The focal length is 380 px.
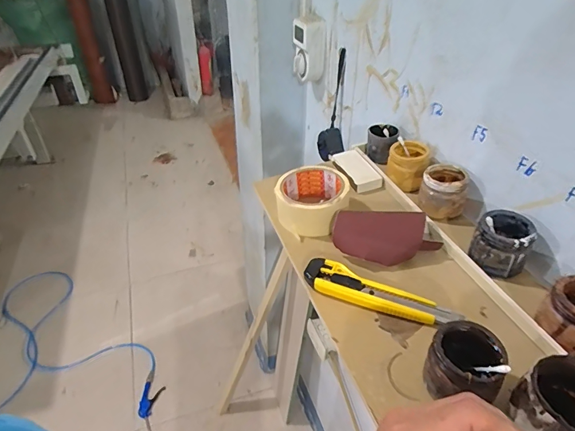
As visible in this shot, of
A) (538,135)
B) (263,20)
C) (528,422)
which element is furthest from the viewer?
(263,20)

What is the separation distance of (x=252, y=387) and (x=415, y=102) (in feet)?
4.68

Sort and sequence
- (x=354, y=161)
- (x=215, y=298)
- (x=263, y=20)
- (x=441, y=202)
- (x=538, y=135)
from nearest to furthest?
(x=538, y=135)
(x=441, y=202)
(x=354, y=161)
(x=263, y=20)
(x=215, y=298)

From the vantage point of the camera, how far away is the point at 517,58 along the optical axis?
404 mm

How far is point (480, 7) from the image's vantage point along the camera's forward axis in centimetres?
43.7

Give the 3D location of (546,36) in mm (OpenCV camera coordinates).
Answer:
(250, -173, 370)

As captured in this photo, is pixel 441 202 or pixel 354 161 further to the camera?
pixel 354 161

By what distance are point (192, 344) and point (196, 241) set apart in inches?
31.06

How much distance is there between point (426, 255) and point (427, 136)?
203mm

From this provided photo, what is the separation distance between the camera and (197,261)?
7.348ft

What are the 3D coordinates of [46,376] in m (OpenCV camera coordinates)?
(-1.069, 0.712, 1.693)

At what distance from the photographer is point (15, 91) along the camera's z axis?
2.22 metres

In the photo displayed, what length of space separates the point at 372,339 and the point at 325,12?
67.2 centimetres

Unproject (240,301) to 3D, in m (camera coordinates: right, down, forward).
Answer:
(-0.239, 0.440, 1.948)

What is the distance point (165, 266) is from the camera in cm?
219.3

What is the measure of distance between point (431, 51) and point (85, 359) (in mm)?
1899

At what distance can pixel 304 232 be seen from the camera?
1.601 feet

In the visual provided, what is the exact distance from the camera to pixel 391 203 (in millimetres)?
549

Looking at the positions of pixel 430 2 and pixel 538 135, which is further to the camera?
pixel 430 2

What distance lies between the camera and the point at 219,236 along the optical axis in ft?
8.12

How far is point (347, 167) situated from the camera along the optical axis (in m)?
0.59

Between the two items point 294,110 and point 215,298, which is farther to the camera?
point 215,298

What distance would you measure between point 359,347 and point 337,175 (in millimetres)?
234
